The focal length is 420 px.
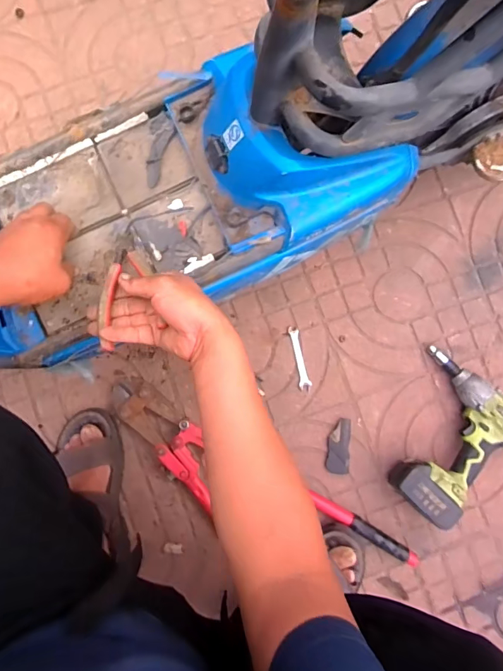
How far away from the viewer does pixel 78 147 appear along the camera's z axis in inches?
21.52

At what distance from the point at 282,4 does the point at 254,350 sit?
53.1cm

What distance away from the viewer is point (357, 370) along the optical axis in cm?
77.5

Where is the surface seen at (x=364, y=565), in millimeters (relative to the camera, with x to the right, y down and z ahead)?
(195, 398, 734)

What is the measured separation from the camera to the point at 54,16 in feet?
2.73

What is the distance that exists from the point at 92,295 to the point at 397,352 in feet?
1.77

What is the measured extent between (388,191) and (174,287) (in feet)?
0.99

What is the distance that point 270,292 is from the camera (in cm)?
78.2

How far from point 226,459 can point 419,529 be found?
0.55 meters

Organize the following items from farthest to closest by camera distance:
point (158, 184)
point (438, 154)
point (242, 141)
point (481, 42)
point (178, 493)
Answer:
point (178, 493)
point (438, 154)
point (158, 184)
point (242, 141)
point (481, 42)

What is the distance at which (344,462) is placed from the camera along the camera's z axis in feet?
2.52

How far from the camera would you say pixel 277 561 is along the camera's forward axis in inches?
14.73

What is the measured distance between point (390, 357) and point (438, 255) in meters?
0.21

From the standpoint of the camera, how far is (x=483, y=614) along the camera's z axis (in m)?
0.77

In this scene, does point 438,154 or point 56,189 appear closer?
point 56,189

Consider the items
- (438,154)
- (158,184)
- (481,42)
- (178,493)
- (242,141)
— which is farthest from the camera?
(178,493)

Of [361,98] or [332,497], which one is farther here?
[332,497]

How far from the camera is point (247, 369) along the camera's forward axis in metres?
0.44

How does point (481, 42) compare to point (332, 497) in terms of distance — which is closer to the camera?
point (481, 42)

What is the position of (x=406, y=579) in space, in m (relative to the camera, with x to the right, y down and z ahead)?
(0.280, 0.440, 0.764)

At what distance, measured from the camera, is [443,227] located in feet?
2.64

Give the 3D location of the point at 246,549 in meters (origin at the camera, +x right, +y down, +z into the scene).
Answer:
(-0.005, 0.193, 0.383)

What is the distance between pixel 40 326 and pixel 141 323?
0.454 feet
